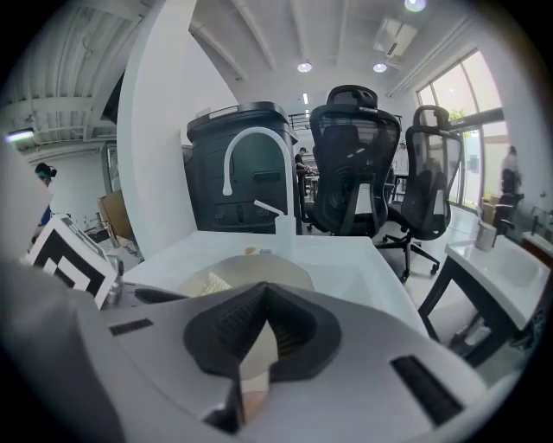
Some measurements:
Between point (195, 307) and point (278, 279), the one closer to the camera is point (195, 307).
A string stretched from point (240, 167) to point (195, 307) would measure 57.4 cm.
Point (240, 167) is at a depth of 54.9 cm.
For point (326, 120) versus point (344, 213), closer to the camera is point (326, 120).
The camera is separated from point (231, 217) by 62.7 cm.
